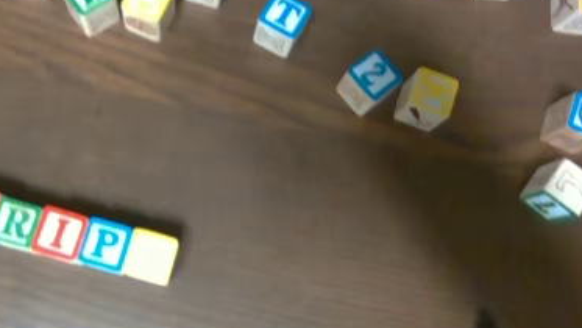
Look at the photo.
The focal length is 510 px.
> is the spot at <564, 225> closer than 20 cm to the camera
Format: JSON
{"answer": false}
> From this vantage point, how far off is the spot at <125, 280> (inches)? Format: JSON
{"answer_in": 13.1}
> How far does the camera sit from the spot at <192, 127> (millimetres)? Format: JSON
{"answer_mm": 370}
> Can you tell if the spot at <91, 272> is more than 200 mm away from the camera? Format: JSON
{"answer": true}
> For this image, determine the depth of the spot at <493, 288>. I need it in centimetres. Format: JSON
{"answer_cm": 38.5}
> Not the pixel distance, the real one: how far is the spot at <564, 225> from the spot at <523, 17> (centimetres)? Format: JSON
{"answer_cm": 17.0}
